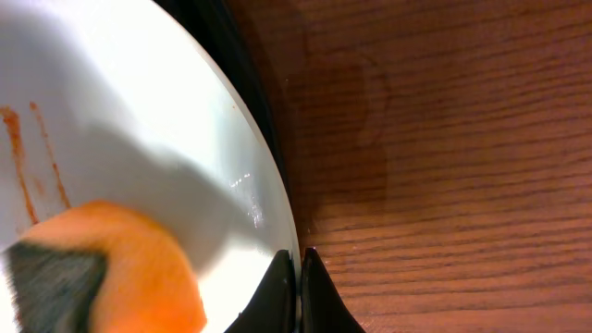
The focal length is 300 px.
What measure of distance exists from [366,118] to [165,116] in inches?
2.87

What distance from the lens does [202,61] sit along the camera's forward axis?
9.8cm

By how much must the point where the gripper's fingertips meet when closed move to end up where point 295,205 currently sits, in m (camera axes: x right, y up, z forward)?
(0.001, 0.018, 0.028)

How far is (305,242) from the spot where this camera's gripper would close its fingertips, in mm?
32

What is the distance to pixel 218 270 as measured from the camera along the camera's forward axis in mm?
114

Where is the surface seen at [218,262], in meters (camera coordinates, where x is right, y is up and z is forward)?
(-0.028, -0.037, 0.114)

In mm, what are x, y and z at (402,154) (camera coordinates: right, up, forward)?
(42, 4, 114)

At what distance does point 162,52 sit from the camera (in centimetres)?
10.0

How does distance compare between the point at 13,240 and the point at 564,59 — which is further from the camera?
the point at 13,240

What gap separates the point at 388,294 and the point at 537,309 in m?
0.061

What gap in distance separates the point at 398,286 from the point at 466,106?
0.077m

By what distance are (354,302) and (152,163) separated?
0.333ft

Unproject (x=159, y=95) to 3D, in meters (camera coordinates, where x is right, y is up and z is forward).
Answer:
(-0.046, 0.024, 0.104)

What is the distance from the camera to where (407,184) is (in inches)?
4.59

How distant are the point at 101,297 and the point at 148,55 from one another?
0.097 m

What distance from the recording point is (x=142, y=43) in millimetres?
99

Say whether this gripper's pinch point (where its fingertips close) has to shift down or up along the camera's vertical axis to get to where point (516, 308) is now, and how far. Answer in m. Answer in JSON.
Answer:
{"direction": "down", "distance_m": 0.025}

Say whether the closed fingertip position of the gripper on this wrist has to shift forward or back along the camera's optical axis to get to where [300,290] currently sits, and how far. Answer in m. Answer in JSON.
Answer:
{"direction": "back", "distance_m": 0.022}

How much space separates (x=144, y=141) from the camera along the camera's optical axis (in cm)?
11.0

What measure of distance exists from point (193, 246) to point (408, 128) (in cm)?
9.3

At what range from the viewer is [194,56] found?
98 millimetres

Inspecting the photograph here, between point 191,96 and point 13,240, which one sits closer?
point 191,96

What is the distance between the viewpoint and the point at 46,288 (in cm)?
12.7

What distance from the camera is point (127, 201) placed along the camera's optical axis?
0.118 metres
